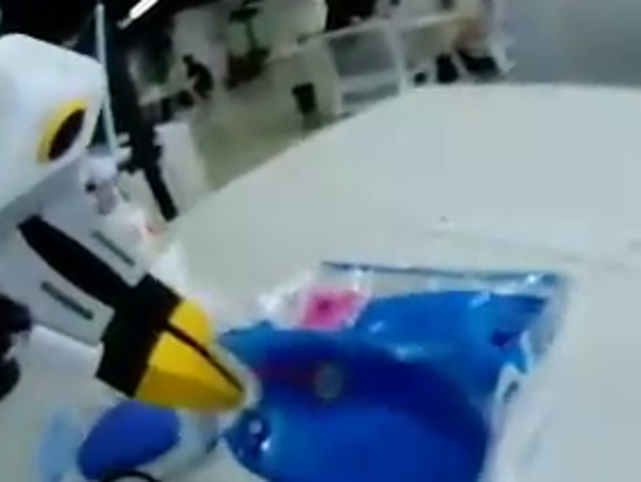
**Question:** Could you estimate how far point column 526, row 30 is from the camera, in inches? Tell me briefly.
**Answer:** It's about 42.8 inches away.

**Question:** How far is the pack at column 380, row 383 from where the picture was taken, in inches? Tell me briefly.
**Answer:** 6.2 inches or so.

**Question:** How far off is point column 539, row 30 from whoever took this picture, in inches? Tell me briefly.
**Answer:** About 41.8 inches.

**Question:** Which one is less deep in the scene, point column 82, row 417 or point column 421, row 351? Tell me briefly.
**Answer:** Looks like point column 421, row 351.

